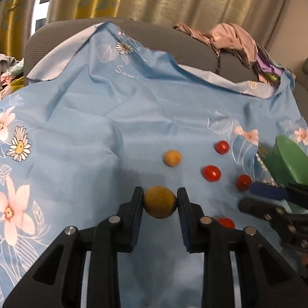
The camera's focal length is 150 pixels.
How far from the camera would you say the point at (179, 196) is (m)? 0.107 metres
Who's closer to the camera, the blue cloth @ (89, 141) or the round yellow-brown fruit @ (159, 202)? the round yellow-brown fruit
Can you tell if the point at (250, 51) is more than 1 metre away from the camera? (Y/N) N
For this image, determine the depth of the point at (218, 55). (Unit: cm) 49.1 centimetres
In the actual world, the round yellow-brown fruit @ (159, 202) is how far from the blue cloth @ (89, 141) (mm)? 136 millimetres
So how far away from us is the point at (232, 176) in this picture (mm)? 246 millimetres
